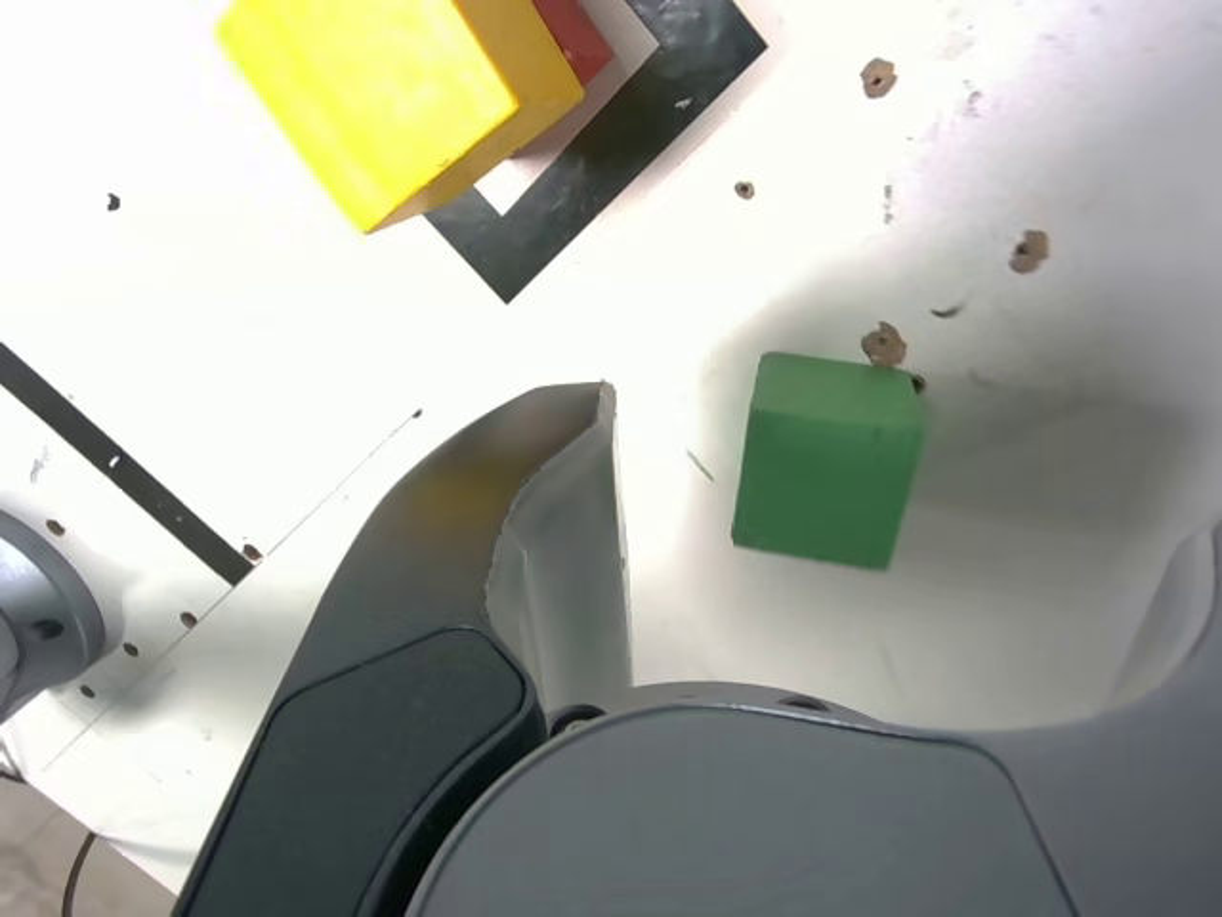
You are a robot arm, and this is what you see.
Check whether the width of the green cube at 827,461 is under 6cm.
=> Yes
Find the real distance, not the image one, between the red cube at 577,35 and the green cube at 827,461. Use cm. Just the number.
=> 12.1
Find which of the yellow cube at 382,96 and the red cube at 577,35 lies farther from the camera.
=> red cube
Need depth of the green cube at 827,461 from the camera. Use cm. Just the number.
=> 17.7
